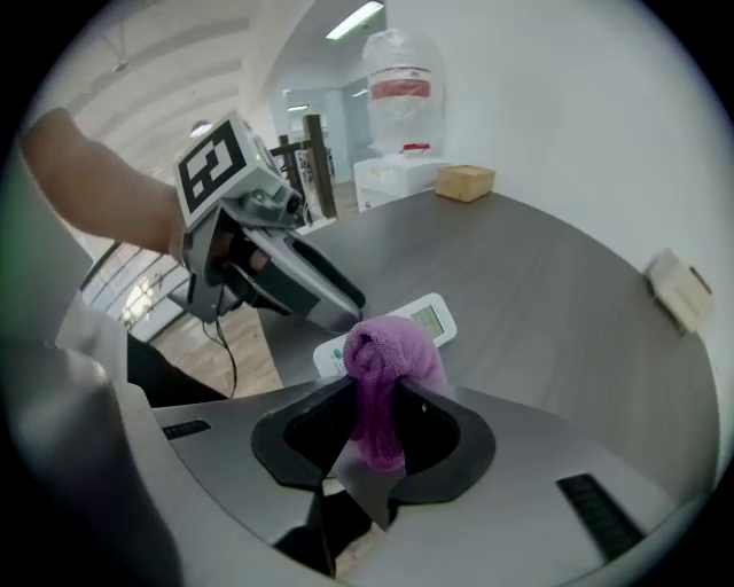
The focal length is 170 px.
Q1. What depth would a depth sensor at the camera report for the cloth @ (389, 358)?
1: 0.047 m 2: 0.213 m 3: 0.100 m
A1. 3

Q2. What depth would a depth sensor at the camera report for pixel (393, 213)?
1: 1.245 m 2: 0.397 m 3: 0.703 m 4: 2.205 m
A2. 2

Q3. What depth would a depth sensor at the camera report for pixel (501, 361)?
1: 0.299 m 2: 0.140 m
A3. 2

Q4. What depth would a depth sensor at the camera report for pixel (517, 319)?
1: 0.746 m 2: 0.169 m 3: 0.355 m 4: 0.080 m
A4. 2

